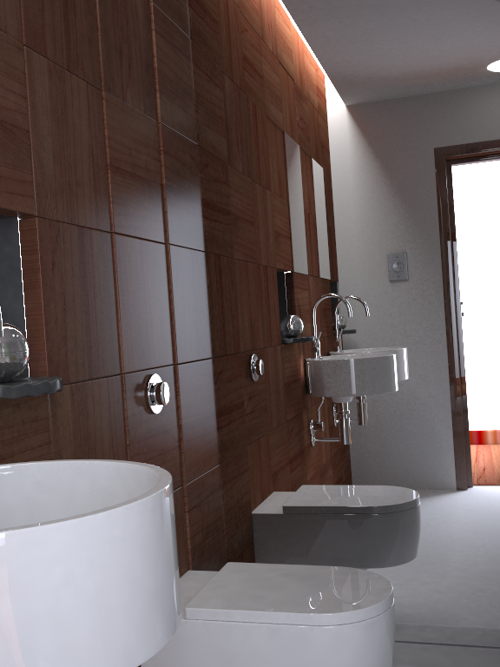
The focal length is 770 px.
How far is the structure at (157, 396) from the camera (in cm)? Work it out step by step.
Endpoints: (155, 373), (159, 413)
Physical size ≈ 9.9 cm
Apparent size = √((159 - 155)² + (413 - 373)²) = 40 px
Distance from the camera = focal length × physical size / apparent size = 770 × 9.9 / 40 = 190.6 cm
